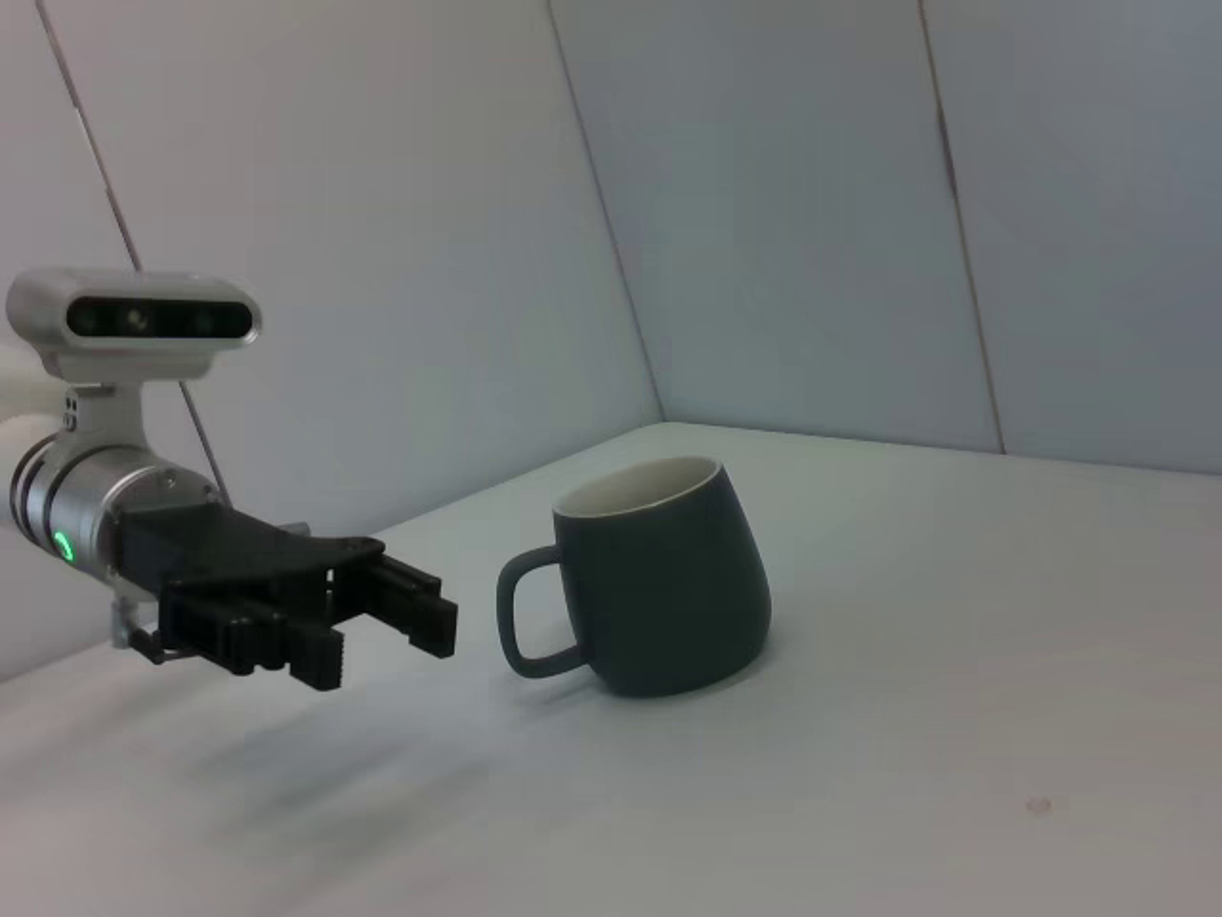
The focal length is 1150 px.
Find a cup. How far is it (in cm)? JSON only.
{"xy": [669, 581], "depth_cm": 49.7}
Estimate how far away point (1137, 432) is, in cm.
61.8
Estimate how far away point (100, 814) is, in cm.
55.0
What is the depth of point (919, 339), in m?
0.730
